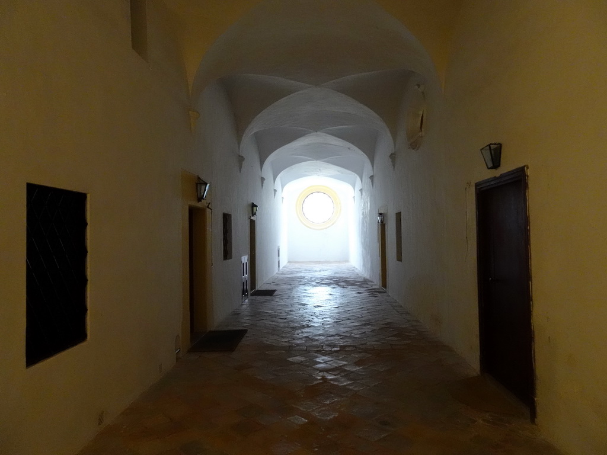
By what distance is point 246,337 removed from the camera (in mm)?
6270

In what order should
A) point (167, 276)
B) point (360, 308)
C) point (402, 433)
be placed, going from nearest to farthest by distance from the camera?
point (402, 433) → point (167, 276) → point (360, 308)

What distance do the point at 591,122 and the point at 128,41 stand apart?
3.65 m

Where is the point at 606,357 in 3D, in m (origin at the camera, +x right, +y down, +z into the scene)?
(1.72, 0.74, 2.46)

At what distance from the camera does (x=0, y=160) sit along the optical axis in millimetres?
2248

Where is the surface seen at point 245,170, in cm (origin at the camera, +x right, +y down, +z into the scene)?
(-139, -136, 1041)

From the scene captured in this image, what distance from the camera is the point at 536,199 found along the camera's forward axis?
320 centimetres

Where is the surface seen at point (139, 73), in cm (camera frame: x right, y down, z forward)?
(-154, -145, 408)

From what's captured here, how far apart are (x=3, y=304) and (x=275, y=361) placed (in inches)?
129

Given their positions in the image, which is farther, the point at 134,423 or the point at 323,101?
the point at 323,101

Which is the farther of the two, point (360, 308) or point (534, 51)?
point (360, 308)

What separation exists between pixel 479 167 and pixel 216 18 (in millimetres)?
3577

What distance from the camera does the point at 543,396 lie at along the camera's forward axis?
10.4 ft

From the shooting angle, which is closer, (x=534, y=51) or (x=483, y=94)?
(x=534, y=51)

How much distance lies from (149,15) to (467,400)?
188 inches

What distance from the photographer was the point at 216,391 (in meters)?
4.08

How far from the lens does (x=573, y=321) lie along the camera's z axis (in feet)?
9.12

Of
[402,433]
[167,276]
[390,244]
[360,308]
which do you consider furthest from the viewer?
[390,244]

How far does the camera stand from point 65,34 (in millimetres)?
2865

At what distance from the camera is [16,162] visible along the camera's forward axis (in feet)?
7.79

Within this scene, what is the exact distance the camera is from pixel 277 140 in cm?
1205

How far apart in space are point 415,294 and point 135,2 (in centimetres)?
595

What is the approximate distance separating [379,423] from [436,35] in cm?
451
